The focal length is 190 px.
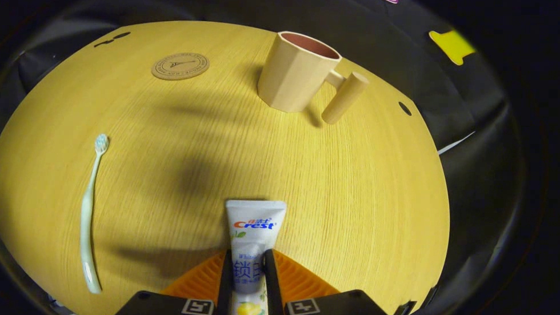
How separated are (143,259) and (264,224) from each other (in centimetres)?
11.4

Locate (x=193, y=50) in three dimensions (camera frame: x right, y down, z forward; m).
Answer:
(-0.145, -0.232, 0.259)

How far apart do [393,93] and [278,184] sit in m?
0.523

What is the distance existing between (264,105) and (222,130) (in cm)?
7.2

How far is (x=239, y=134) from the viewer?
0.641ft

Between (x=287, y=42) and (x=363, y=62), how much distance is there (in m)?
0.448

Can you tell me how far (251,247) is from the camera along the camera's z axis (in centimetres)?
12.3

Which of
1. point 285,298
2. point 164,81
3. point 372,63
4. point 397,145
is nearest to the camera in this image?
point 285,298

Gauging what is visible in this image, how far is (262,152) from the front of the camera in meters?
0.193

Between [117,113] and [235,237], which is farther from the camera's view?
[117,113]

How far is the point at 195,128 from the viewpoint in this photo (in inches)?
7.15

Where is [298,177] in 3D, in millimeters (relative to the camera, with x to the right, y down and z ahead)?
(20, 23, 193)

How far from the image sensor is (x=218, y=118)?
0.648 feet

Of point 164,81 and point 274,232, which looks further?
point 164,81

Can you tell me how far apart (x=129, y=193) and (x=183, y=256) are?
0.274ft

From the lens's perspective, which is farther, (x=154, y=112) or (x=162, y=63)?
(x=162, y=63)

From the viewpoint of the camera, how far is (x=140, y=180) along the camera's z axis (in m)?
0.136

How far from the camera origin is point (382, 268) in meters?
0.174

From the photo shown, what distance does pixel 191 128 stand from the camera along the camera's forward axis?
0.591 feet

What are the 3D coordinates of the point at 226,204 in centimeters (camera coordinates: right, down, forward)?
(-4.4, 4.4, 14.2)

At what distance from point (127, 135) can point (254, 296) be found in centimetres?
21.8

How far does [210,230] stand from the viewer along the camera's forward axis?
0.453 ft

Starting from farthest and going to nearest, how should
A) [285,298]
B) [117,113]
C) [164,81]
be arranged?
[164,81] → [117,113] → [285,298]
